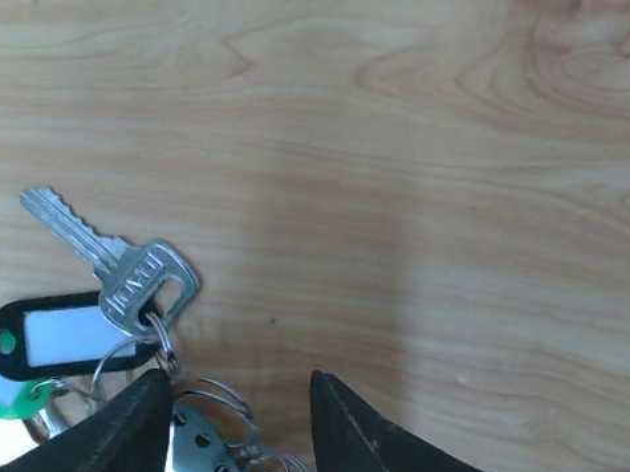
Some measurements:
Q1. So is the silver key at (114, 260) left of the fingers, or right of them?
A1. left

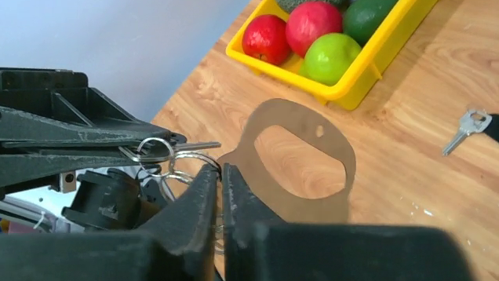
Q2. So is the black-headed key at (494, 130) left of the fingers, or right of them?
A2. right

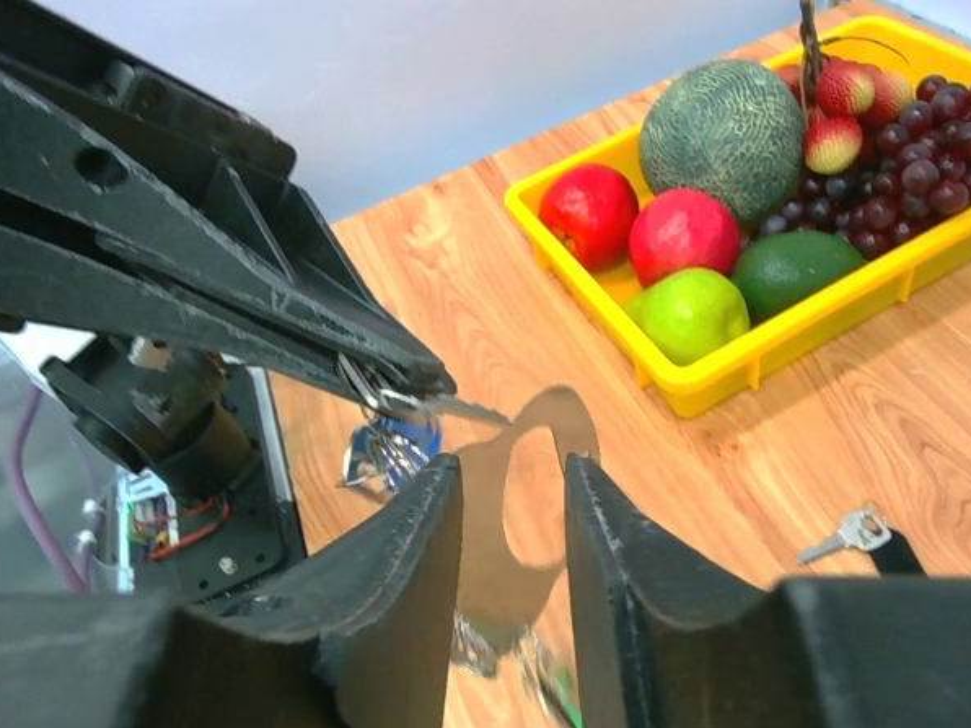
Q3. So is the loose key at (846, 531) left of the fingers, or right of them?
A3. right

